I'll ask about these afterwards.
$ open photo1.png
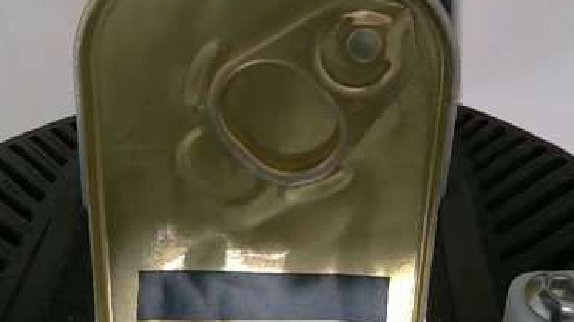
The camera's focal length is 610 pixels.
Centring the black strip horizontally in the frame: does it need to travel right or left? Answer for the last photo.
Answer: Right
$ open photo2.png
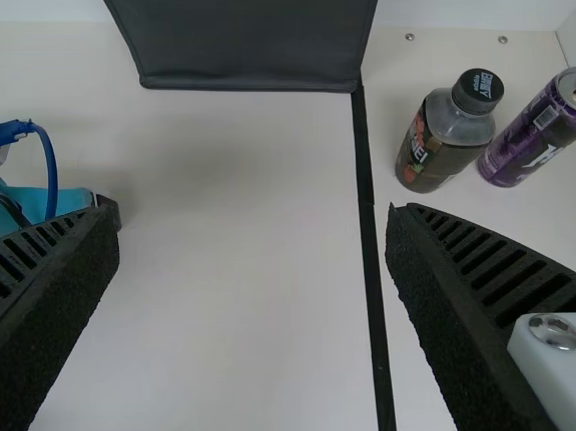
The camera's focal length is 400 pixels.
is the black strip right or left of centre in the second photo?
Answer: Right
